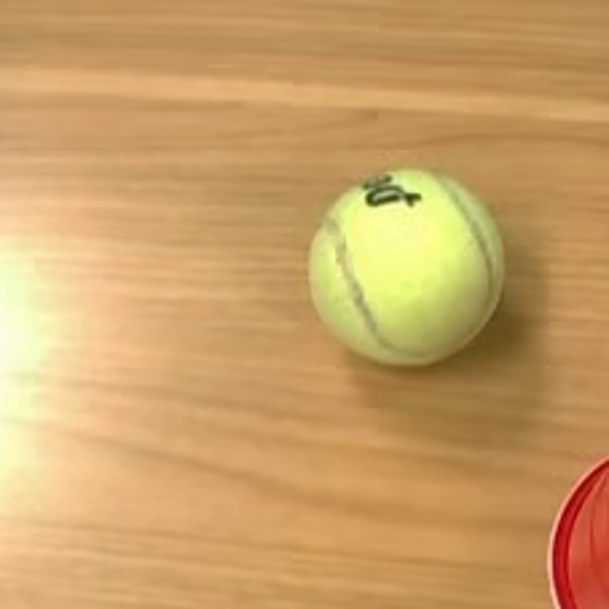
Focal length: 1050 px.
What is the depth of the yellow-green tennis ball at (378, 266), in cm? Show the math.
Actual size ≈ 6.2 cm
Opposite edges: (309, 266), (503, 266)
Size in pixels = 503 - 309 = 194 px
Distance from the camera = focal length × actual size / size in pixels = 1050 × 6.2 / 194 = 33.6 cm
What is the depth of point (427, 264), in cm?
32.4
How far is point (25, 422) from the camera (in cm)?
37.6
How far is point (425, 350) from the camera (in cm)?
34.1
